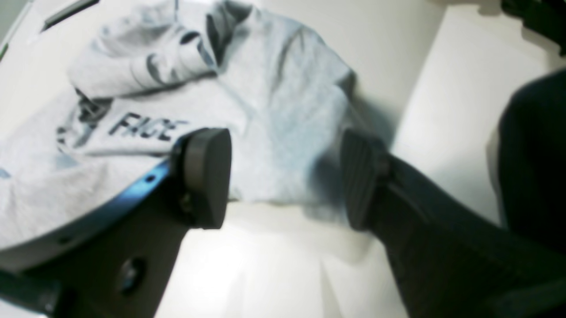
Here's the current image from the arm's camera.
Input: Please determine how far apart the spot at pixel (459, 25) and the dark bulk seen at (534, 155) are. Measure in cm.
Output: approx. 14.4 cm
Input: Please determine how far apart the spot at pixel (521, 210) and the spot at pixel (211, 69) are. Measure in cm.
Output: approx. 29.7 cm
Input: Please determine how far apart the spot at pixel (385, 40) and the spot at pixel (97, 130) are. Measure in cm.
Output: approx. 32.2 cm
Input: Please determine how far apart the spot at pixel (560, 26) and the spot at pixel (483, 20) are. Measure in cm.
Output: approx. 5.7 cm
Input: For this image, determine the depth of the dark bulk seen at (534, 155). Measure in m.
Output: approx. 0.159 m
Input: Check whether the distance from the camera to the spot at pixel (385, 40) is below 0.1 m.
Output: no
